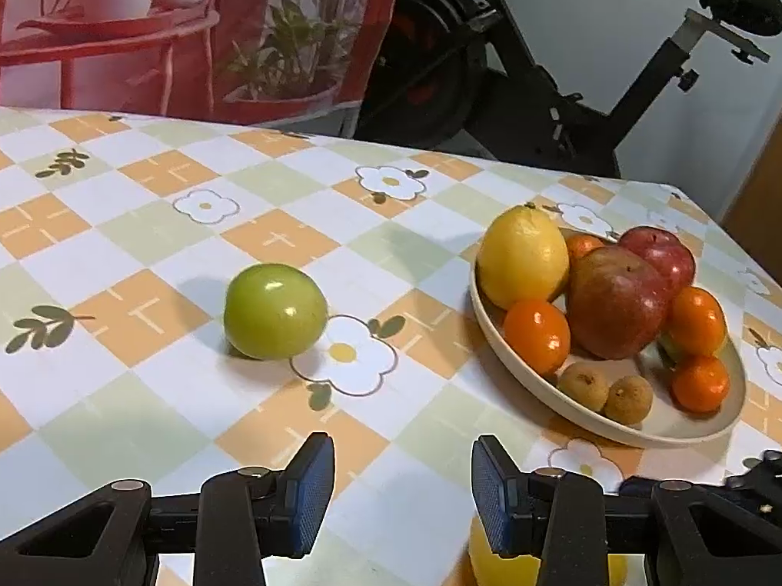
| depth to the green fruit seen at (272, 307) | 24.6 centimetres |
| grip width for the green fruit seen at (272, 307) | 4.7 centimetres |
